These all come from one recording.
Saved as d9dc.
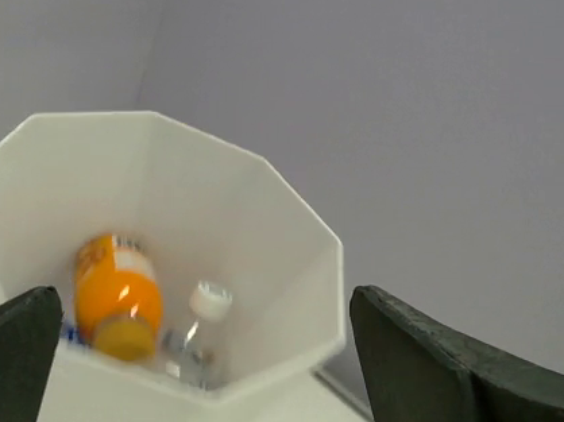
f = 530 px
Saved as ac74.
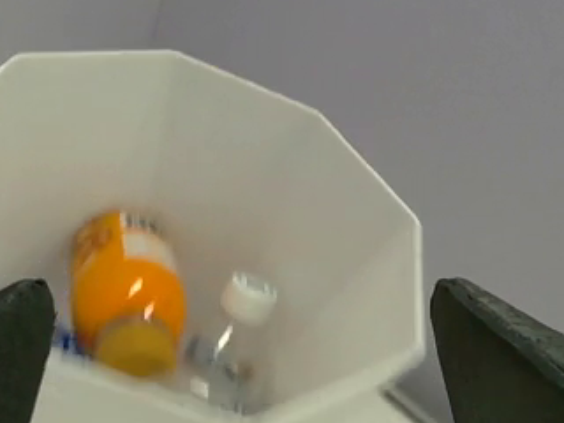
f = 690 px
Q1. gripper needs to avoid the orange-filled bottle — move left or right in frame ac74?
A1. Right

